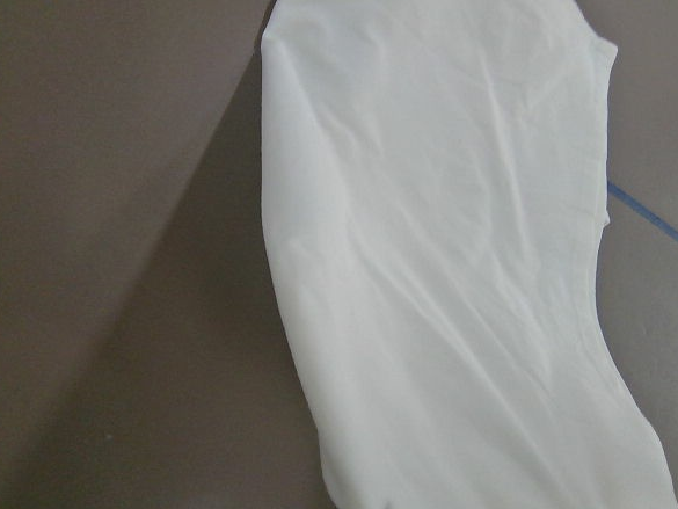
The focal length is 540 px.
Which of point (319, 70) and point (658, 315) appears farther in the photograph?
point (658, 315)

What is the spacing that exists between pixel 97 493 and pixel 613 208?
432 mm

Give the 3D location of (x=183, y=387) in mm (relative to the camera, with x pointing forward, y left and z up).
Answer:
(261, 75, -65)

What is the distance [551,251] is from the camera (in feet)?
1.293

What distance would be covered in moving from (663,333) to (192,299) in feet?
1.377

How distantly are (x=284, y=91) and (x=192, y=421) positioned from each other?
0.600ft

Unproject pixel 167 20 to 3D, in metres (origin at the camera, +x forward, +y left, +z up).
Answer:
(0.280, 0.089, 0.121)

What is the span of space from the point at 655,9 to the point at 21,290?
612 millimetres

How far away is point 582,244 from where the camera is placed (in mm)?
417

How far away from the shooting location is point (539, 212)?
1.291 feet

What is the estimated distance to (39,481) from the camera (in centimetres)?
22.6

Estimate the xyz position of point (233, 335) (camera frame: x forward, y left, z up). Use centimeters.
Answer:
(27.5, 5.4, -4.2)

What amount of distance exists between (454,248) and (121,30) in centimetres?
21.9

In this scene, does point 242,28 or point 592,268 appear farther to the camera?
point 592,268

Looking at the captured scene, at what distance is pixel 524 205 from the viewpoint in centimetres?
38.4

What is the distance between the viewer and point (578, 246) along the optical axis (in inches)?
16.32

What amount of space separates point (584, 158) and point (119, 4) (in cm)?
35.7

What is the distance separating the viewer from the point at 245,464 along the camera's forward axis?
271 mm

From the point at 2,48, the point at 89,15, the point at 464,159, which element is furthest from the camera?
the point at 464,159

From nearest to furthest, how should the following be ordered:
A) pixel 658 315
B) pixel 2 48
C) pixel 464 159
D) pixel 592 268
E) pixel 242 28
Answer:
pixel 2 48 → pixel 242 28 → pixel 464 159 → pixel 592 268 → pixel 658 315

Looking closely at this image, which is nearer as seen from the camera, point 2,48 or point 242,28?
point 2,48

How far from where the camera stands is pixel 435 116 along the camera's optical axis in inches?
13.70

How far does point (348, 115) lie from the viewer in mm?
317
